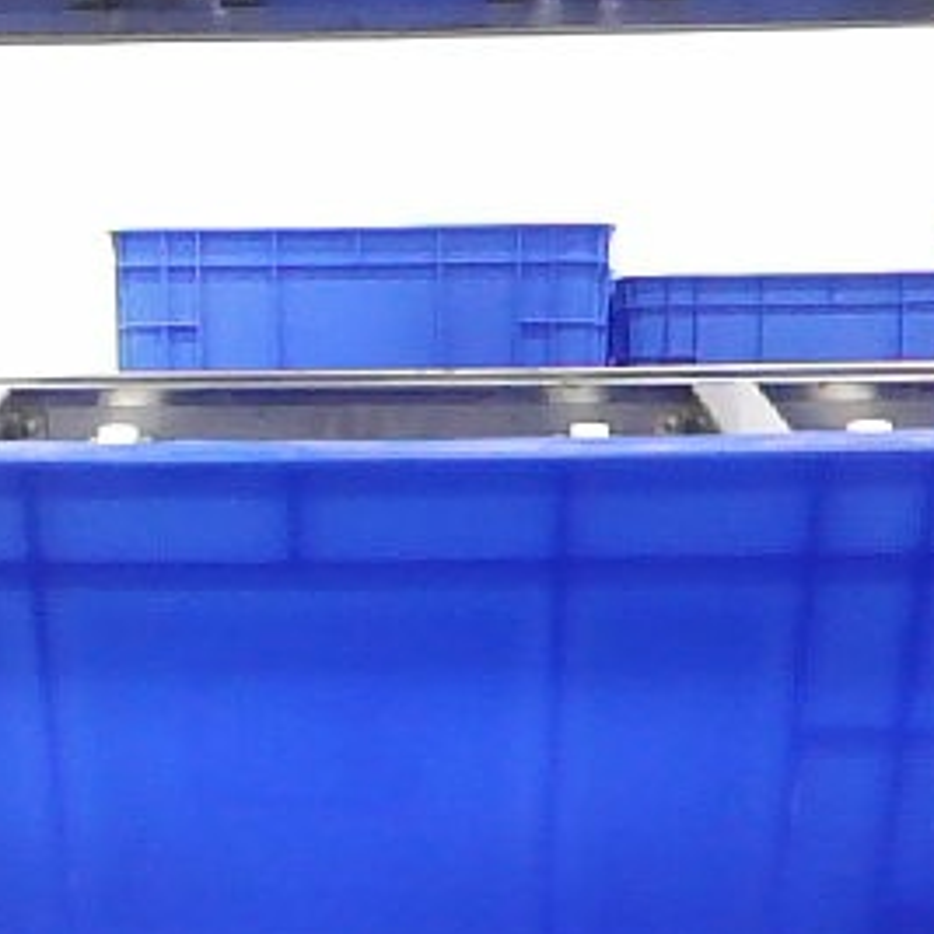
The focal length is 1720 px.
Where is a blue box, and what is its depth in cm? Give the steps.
Location: (442, 299)
Edges: (120, 301), (607, 294)
Apparent span = sqrt((607 - 120)^2 + (301 - 294)^2) = 487 px
Physical span ≈ 42.0 cm
Distance from the camera = focal length * physical span / apparent span = 1720 * 42.0 / 487 = 148.3 cm
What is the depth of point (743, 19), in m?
2.046
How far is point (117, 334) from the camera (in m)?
1.505
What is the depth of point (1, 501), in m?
0.452
